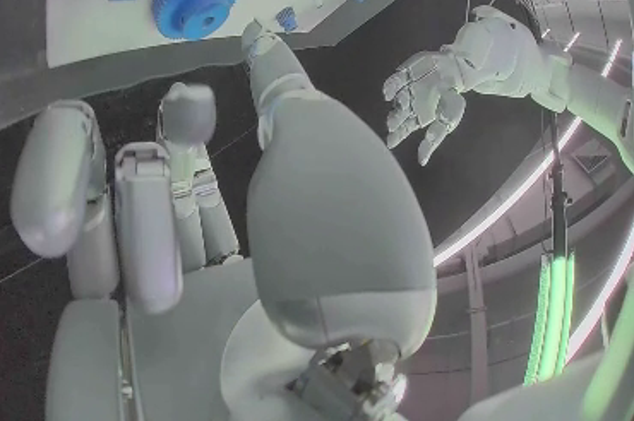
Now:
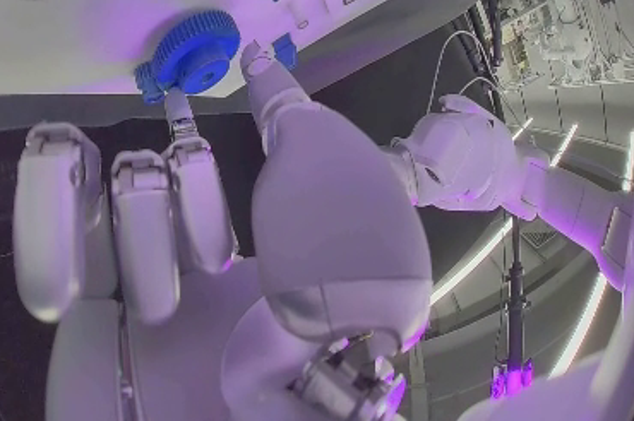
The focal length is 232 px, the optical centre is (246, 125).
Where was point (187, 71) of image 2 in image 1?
moved
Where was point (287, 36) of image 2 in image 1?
out of view
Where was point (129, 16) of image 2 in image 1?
out of view
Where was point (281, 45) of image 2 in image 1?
out of view
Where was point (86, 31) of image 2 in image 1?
out of view
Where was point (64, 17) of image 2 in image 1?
out of view
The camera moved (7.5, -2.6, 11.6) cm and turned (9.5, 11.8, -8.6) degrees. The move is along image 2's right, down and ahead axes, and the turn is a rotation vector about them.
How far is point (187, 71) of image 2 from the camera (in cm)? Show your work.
Match in image 1: it moved, so can't triangulate
Depth by eye ≈ 13.1 cm
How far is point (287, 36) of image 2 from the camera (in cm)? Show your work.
Match in image 1: out of view, so can't triangulate
Depth by eye ≈ 20.5 cm
